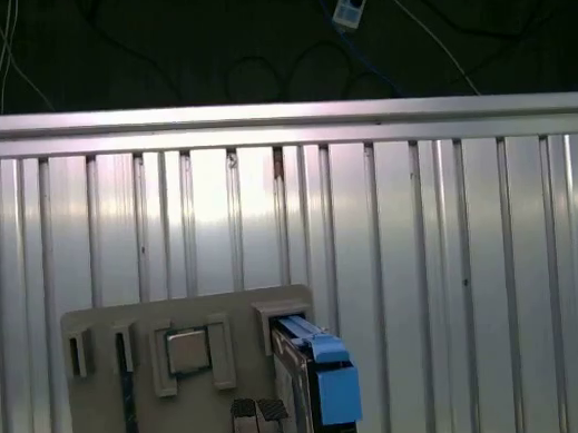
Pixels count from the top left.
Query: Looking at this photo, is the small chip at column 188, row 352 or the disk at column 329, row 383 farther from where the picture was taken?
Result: The small chip
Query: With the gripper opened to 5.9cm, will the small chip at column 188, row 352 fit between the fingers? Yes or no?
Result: Yes
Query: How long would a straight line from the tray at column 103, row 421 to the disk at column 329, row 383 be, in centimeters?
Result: About 22.2cm
